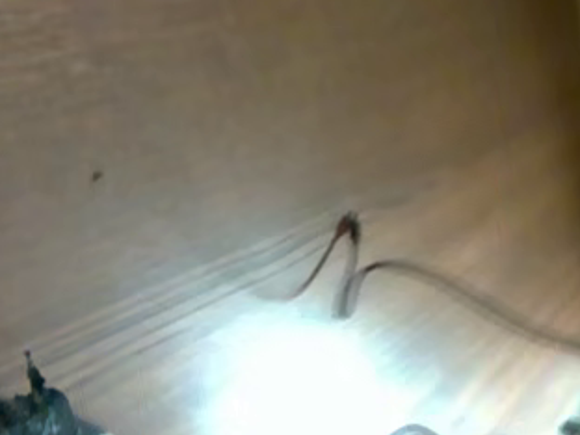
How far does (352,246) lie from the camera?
0.500 metres

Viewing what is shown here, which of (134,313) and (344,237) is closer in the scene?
(134,313)

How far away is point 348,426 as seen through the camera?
0.506 meters

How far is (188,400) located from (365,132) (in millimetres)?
249

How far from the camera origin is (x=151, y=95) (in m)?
0.388

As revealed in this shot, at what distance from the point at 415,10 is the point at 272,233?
0.254 metres

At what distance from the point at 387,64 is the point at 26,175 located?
30.4 cm

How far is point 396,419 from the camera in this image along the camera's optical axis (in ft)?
1.789

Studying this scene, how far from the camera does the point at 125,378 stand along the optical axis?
15.15 inches

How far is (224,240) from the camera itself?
0.425 meters

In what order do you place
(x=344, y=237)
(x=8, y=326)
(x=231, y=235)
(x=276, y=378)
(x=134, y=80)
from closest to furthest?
(x=8, y=326) < (x=134, y=80) < (x=231, y=235) < (x=276, y=378) < (x=344, y=237)

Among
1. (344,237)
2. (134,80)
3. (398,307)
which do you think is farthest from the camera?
(398,307)

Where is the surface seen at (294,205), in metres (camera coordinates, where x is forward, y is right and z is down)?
(0.462, 0.005, -0.009)

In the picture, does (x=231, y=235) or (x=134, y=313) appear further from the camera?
(x=231, y=235)

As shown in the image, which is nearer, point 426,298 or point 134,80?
point 134,80

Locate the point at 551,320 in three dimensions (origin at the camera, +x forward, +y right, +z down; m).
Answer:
(0.725, 0.329, 0.131)

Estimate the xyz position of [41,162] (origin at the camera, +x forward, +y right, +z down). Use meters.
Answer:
(0.351, -0.134, -0.030)

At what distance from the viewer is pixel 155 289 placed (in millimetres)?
395

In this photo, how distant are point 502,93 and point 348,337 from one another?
32.5 cm

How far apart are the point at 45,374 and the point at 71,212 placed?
9.1cm

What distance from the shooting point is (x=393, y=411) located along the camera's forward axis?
0.541 metres

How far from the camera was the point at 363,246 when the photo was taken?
0.508 meters

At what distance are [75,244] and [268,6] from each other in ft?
0.694
